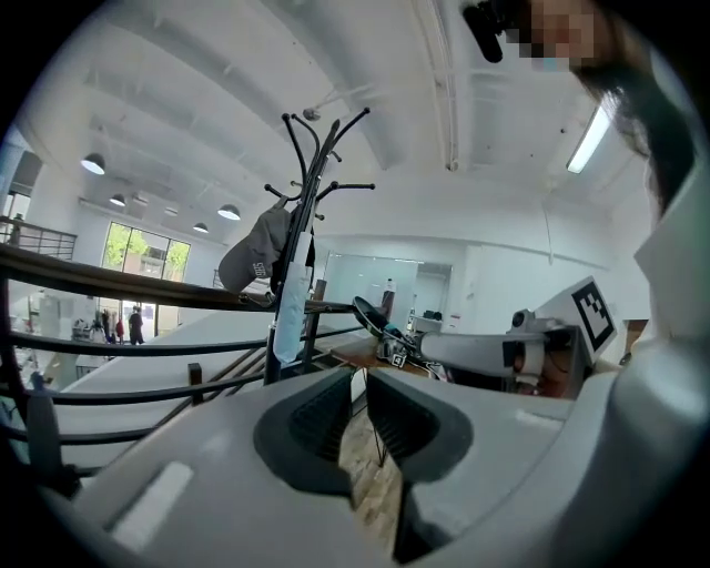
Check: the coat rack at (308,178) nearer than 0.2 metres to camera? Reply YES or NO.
NO
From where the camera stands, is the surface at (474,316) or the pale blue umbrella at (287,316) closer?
I'd say the pale blue umbrella at (287,316).
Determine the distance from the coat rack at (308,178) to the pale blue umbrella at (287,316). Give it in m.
Somewhere around 0.42 metres.
